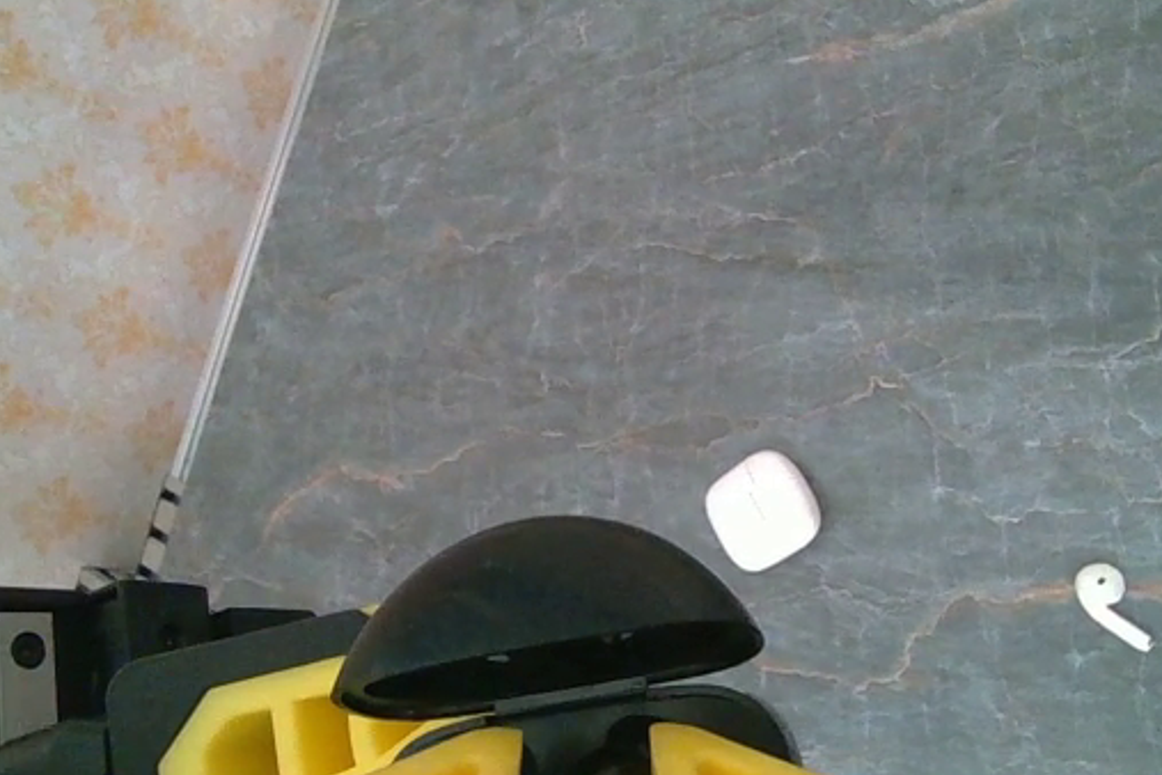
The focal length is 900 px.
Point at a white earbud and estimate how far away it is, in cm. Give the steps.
Position in the image: (1105, 606)
Edge pixels: (1090, 564), (1125, 643)
Span in the image = √((1125 - 1090)² + (643 - 564)²) = 86 px
Actual span ≈ 3.0 cm
Depth = focal length · actual span / span in the image = 900 · 3.0 / 86 = 31.4 cm
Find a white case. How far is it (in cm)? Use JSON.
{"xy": [764, 512], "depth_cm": 37.9}
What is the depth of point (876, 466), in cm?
37.8
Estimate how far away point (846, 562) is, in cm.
37.8
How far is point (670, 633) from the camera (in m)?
0.093
